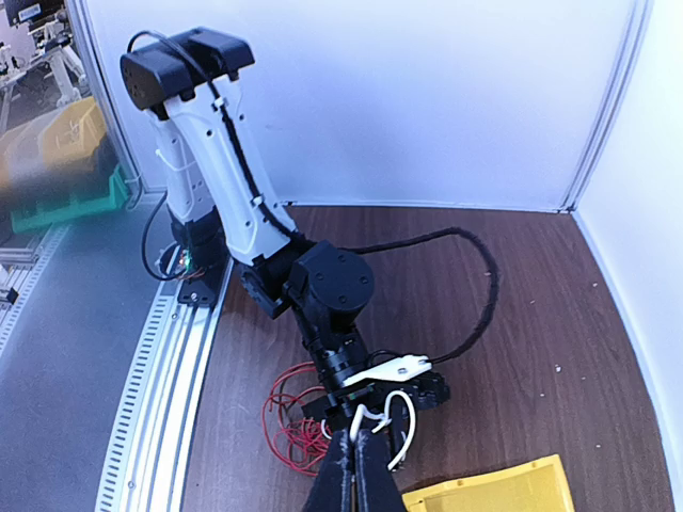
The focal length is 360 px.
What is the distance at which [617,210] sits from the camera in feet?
1.903

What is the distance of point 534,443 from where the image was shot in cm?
39.9

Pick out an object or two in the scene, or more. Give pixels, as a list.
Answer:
- red cable [286,430]
- white cable [413,426]

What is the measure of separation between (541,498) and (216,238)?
1.941ft

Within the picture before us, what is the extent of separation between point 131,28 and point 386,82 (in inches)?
18.74

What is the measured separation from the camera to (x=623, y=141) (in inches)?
21.24

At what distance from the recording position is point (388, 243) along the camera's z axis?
63.0cm

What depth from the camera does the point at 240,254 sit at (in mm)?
350

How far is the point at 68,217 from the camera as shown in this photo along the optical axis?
67.0cm

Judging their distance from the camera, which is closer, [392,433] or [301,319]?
[392,433]

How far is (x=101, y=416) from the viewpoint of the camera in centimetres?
41.3

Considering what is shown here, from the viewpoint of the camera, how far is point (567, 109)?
0.583 metres

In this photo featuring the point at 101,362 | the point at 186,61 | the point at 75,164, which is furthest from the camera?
the point at 75,164

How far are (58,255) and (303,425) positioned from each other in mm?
650

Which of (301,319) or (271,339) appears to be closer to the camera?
(301,319)

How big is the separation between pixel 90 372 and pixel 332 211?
0.530 m

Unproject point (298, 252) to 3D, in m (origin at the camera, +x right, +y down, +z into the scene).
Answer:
(-0.050, -0.002, 0.373)

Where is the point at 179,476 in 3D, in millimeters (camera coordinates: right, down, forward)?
(-215, 287, 372)
